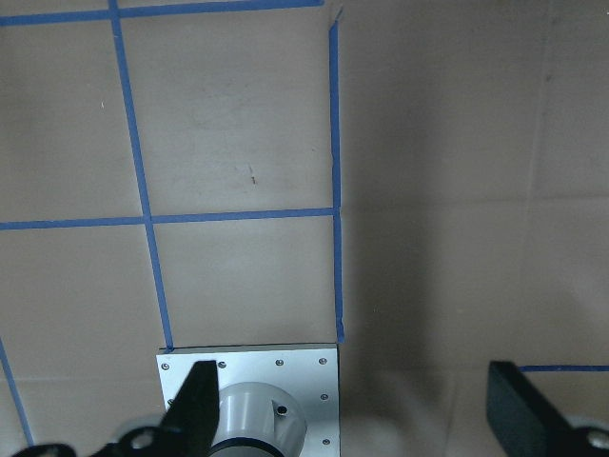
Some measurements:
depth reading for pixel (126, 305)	60.5 cm.
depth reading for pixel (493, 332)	61.7 cm.
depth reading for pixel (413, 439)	67.8 cm.
